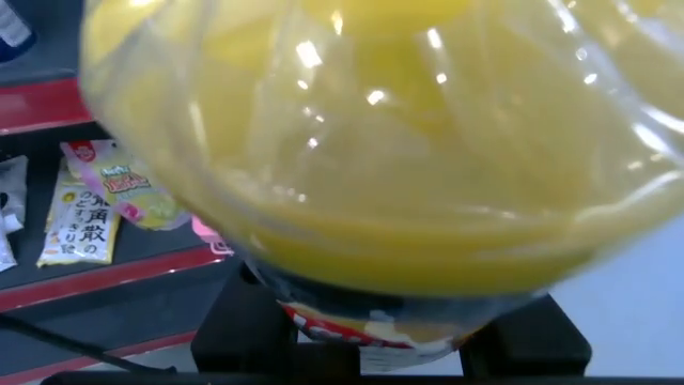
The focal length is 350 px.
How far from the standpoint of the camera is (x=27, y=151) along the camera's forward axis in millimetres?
751

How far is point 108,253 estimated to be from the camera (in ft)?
2.18

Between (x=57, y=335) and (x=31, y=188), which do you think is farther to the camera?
(x=57, y=335)

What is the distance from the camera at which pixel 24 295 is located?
2.160ft

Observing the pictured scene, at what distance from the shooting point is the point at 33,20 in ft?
1.14

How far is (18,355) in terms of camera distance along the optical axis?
3.163ft

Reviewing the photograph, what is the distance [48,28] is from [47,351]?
1009 mm

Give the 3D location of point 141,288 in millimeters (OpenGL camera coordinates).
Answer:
(-580, -278, -1032)

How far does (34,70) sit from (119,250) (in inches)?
17.68

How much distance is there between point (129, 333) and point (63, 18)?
3.002 ft

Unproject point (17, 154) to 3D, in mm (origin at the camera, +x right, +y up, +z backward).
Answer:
(-688, 84, -753)

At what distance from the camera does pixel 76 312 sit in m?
1.01

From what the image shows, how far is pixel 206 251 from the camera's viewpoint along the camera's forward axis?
69.5cm

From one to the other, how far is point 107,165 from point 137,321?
2.044ft

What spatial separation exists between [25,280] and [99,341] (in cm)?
42.7

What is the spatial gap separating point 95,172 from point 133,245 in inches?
6.68

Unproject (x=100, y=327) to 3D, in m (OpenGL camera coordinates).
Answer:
(-0.674, -0.380, -0.995)

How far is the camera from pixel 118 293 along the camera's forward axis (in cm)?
102.7

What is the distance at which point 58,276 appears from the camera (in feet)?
2.15
